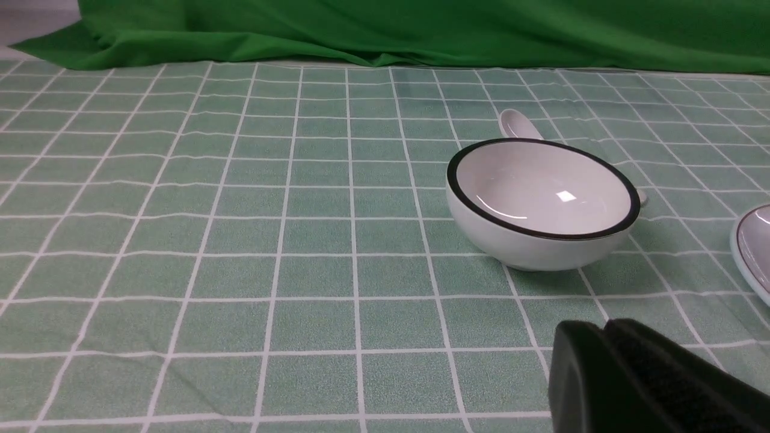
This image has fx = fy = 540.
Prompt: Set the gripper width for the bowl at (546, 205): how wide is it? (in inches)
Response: I'd estimate 4 inches.

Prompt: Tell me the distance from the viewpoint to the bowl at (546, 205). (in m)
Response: Estimated at 0.36 meters.

